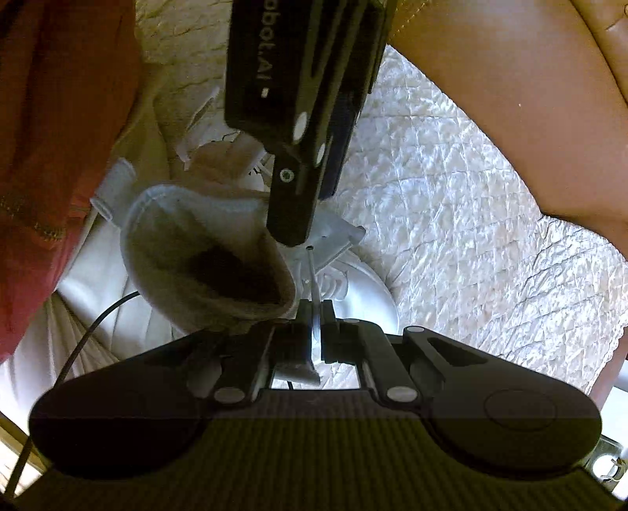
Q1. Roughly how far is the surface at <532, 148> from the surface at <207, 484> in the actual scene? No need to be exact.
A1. Best guess: 59 centimeters.

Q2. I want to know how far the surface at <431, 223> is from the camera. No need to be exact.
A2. 41 centimeters from the camera.

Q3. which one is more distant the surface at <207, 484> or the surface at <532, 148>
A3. Looks like the surface at <532, 148>.

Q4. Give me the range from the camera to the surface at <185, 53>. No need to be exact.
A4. It's 29 centimeters away.

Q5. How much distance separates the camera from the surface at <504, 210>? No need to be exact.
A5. About 47 centimeters.

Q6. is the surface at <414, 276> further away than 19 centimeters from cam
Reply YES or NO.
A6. YES

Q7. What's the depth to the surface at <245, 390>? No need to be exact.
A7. About 6 centimeters.

